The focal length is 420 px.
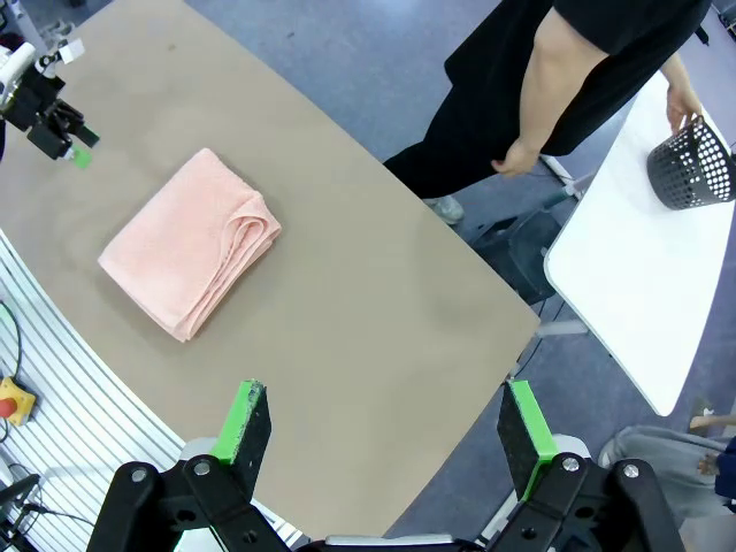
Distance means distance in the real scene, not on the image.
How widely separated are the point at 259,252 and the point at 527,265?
3.254 ft

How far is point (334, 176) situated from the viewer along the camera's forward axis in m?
0.74

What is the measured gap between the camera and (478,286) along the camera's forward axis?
2.547 feet

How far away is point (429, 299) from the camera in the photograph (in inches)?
29.43

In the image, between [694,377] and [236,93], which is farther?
[694,377]

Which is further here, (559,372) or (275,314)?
(559,372)

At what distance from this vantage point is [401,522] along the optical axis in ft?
5.08

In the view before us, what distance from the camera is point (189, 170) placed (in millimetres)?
626

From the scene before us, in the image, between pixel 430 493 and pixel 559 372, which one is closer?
pixel 430 493

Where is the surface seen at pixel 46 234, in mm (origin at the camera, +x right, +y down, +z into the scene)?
(-587, -91, 589)

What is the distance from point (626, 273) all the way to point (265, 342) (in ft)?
2.78

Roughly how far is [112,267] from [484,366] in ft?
2.22

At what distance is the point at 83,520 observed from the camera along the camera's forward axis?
25.24 inches

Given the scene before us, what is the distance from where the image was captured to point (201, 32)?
0.71 metres

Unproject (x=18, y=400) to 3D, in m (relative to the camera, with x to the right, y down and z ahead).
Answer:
(-0.708, 0.235, 0.598)

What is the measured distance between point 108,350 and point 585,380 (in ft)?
6.50

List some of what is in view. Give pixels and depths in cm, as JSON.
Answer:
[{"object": "towel", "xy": [190, 244], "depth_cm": 61.4}]

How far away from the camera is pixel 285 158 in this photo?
71.9 centimetres
